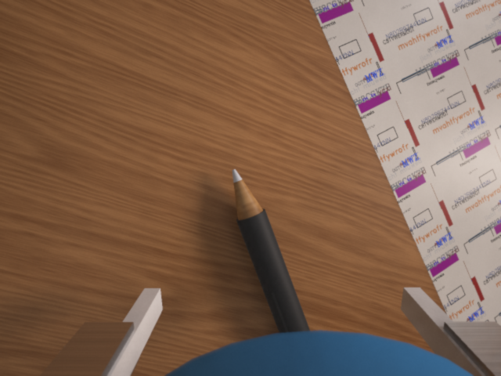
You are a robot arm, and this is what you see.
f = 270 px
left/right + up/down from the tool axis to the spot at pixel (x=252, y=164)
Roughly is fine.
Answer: 1 cm to the left and 5 cm up
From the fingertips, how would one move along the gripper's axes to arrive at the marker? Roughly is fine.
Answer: 0 cm to the left, 1 cm up and 2 cm forward
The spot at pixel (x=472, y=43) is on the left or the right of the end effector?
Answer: right
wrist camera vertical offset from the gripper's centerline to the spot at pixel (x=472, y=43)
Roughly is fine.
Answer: 12 cm up
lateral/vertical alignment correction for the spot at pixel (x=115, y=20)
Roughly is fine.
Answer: 8 cm to the left and 12 cm up
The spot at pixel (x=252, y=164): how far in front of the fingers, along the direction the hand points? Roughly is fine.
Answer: 4 cm
